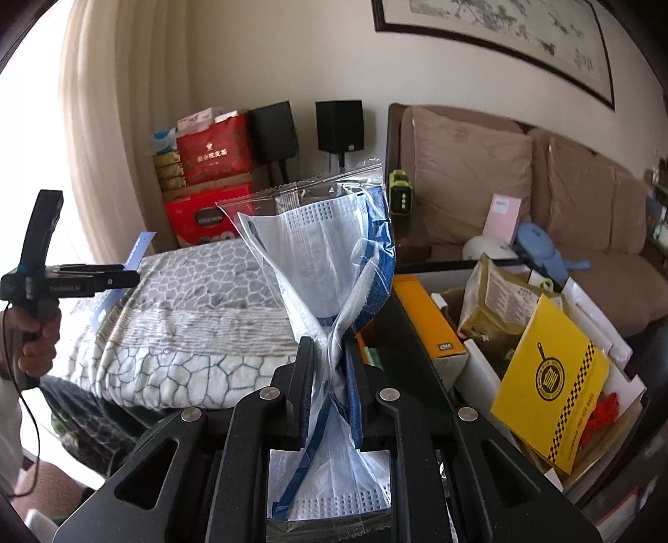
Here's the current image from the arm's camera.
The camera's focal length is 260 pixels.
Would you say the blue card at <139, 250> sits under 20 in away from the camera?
yep
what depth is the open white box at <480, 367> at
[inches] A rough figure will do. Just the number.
7
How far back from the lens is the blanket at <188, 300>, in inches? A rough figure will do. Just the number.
15
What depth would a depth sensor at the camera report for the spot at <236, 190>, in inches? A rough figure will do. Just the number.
30
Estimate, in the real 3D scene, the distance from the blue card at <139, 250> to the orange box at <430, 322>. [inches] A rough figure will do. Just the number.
13
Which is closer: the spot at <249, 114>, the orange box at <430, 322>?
orange box at <430, 322>
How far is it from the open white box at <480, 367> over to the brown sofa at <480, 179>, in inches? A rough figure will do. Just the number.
33
